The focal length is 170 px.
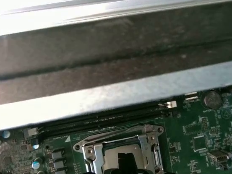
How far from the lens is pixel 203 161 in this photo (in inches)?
7.62

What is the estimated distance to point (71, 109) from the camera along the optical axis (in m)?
0.035

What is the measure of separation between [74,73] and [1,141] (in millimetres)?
189

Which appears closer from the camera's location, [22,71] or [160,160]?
[22,71]

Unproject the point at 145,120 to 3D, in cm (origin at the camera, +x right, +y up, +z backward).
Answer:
(3.4, -3.7, -18.7)

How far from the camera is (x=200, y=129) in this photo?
19.4 centimetres

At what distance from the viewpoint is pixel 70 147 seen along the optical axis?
7.06 inches

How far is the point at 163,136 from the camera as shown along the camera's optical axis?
0.189m

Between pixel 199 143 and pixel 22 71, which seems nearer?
pixel 22 71

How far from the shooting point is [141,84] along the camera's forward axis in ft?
0.118

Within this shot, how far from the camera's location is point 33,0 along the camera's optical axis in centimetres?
19.6

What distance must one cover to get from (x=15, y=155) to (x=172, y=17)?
20.3 centimetres

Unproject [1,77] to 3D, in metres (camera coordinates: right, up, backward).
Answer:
(-0.023, 0.002, -0.033)

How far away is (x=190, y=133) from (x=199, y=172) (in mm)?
50

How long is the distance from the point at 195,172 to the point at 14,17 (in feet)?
0.924

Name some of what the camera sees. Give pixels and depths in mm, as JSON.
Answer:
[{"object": "case wall", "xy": [107, 60], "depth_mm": 35}]

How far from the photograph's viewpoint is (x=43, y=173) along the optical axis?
17.5 cm
